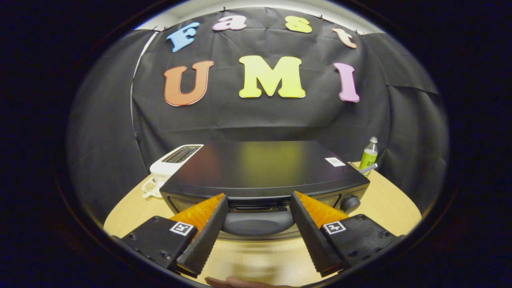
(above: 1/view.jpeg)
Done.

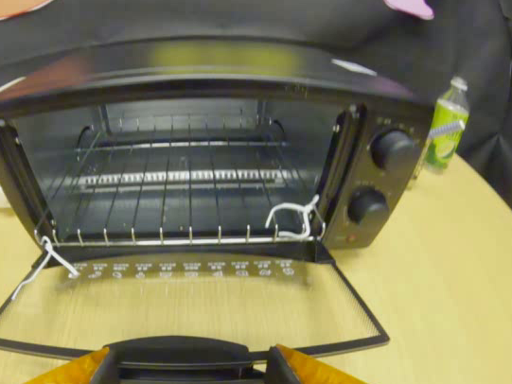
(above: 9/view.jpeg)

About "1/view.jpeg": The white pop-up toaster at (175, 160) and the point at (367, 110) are 109.8 cm apart.
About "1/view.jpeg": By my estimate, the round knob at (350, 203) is 15.3 cm from the camera.
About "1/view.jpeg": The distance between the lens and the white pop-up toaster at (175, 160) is 30.5 cm.
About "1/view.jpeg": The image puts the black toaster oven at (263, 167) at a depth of 21.1 cm.
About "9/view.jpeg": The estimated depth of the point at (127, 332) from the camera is 20.9 cm.
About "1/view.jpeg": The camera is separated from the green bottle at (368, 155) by 35.9 cm.
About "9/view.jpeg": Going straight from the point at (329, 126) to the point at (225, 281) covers 17.9 cm.
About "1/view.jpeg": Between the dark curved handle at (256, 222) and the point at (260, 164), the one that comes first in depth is the dark curved handle at (256, 222).
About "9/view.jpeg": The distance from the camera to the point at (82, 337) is 19.6 cm.
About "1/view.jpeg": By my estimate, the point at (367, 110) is 63.9 cm from the camera.
